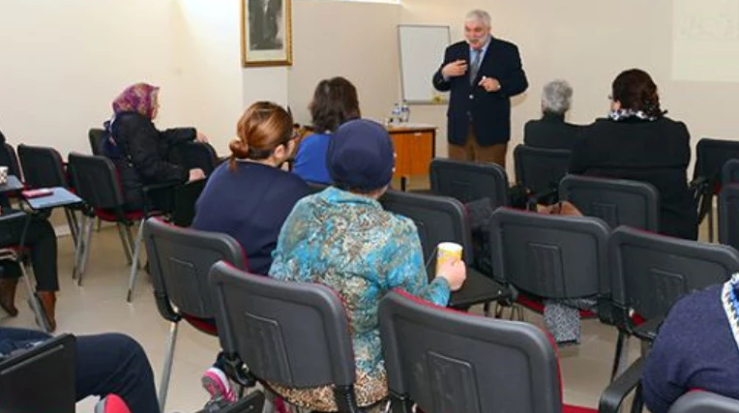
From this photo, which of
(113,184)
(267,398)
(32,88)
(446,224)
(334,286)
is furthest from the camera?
(32,88)

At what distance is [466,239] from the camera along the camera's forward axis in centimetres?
373

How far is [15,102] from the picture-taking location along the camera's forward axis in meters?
6.51

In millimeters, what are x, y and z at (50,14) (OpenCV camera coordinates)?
(-2454, -1475, 6662)

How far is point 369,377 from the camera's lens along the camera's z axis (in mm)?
2516

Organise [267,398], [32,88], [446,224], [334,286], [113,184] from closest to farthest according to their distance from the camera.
[334,286]
[267,398]
[446,224]
[113,184]
[32,88]

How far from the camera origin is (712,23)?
7.76m

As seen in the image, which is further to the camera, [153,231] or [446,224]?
[446,224]

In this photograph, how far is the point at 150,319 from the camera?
15.7 ft

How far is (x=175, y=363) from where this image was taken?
4.11 meters

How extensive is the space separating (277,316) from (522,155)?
354cm

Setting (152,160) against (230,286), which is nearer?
(230,286)

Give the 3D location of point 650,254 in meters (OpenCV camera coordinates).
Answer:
(0.96, 0.17, 2.99)

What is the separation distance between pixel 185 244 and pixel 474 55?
4.12 meters

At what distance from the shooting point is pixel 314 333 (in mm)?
2400

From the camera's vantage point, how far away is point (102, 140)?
6.03 meters

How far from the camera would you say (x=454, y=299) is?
2.88m

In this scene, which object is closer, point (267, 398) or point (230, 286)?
point (230, 286)

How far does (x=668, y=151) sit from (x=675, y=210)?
11.4 inches

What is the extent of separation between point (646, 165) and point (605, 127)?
271mm

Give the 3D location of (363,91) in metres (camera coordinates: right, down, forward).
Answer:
(-0.07, -1.24, 9.39)

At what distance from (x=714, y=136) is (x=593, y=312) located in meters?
5.05

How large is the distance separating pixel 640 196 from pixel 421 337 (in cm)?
213
